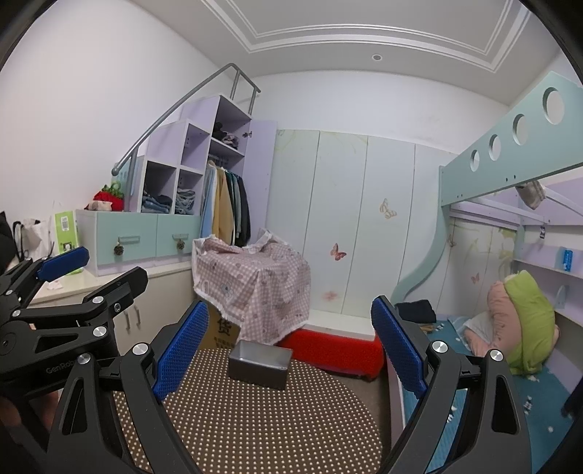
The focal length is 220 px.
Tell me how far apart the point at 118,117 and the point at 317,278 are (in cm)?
189.3

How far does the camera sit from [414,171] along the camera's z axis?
150.9 cm

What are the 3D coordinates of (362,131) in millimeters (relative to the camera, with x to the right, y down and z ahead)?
(628, -930, 1638)

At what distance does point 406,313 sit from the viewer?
1364 mm

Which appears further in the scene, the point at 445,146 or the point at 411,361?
the point at 445,146

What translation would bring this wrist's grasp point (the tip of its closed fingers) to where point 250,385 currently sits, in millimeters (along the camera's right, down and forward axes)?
(-89, 303, 329)

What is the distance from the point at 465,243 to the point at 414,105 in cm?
124.2

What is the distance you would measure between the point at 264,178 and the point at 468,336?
1994 mm

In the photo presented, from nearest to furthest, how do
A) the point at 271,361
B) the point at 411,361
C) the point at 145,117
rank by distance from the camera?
the point at 411,361 < the point at 271,361 < the point at 145,117

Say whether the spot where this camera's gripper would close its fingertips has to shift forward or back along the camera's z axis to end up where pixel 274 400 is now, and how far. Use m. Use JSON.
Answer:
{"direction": "forward", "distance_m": 0.286}

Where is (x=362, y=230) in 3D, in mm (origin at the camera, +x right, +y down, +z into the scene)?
(585, -95, 1678)

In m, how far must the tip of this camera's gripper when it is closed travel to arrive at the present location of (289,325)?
1.43

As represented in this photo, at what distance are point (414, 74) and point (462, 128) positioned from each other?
0.68 metres

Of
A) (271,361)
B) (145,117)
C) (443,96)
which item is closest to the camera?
(271,361)

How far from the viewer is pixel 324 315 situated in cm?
169.5

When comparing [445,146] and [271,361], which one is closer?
[271,361]

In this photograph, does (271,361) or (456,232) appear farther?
(456,232)

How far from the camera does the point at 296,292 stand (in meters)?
1.54

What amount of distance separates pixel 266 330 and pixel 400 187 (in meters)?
1.41

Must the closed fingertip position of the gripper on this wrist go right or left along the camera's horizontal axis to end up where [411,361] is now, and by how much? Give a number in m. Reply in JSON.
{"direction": "right", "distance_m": 0.050}

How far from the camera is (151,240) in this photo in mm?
1051

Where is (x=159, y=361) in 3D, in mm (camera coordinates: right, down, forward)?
(-49, 46, 69)

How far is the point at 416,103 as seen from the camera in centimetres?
146.1

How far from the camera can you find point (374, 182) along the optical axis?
1.62 metres

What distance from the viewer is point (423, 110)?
144.6 centimetres

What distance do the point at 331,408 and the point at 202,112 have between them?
181.8 cm

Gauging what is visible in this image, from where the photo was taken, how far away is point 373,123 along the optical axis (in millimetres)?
1605
